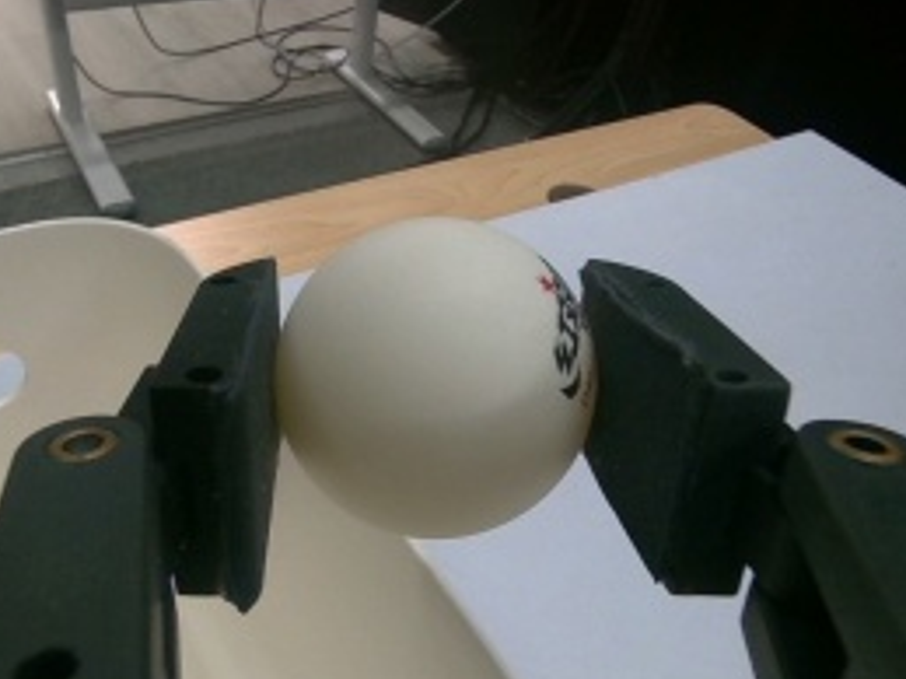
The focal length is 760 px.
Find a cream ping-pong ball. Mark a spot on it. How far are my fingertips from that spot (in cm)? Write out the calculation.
Where the fingertips would meet: pixel (413, 354), depth ≈ 10.8 cm
Cream ping-pong ball: pixel (435, 386), depth ≈ 9.3 cm
Ahead = object depth − fingertip depth = 9.3 − 10.8 = -1.5 cm
Right of the fingertips ≈ 0.2 cm
Down from the fingertips ≈ 0.5 cm
Distance = √(ahead² + right² + down²) = √((-1.5)² + 0.2² + 0.5²) = 1.6 cm
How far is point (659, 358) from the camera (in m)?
0.089
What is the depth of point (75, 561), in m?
0.061
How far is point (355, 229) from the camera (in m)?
0.518
